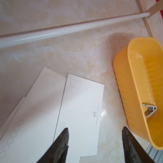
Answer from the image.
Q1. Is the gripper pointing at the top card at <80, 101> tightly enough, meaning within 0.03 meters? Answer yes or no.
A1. no

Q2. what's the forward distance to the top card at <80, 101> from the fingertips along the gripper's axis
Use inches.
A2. Along the gripper's pointing direction, the top card at <80, 101> lies ahead of the fingertips by 4 inches.

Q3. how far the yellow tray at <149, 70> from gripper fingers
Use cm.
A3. From the fingertips, the distance to the yellow tray at <149, 70> comes to 29 centimeters.

